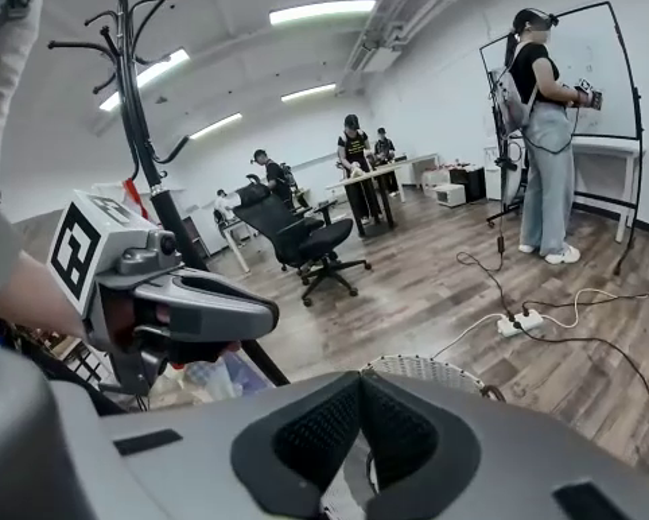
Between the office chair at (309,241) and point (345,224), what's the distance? 0.33 m
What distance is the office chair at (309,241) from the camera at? 1.50 m
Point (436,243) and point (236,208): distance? 1.79 m
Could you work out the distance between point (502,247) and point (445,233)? 0.72 m
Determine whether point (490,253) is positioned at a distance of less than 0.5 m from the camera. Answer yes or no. no
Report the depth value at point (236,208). 1.64 m
